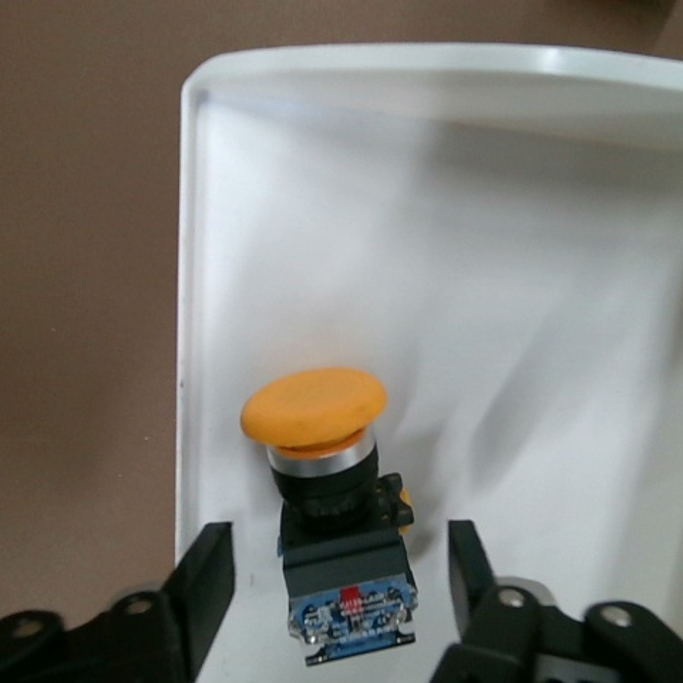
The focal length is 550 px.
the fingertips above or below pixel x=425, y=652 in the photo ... Above.
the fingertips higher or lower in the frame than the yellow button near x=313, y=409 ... Lower.
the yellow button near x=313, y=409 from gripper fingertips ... 2 inches.
